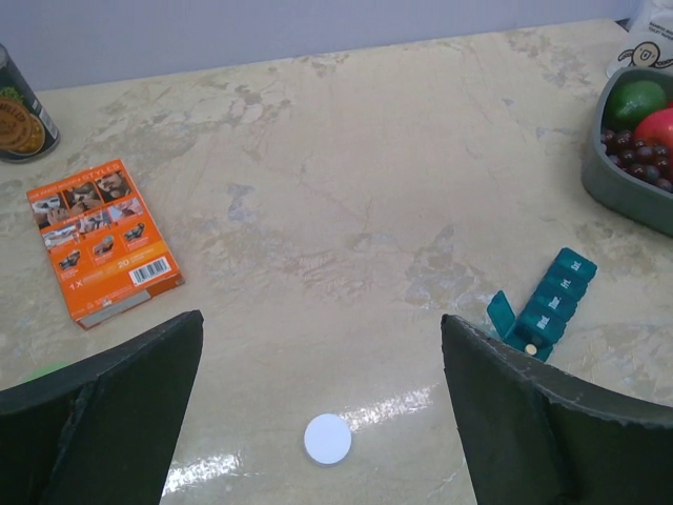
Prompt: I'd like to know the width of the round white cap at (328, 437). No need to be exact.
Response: 4 cm.

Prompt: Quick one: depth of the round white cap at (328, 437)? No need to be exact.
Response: 33 cm.

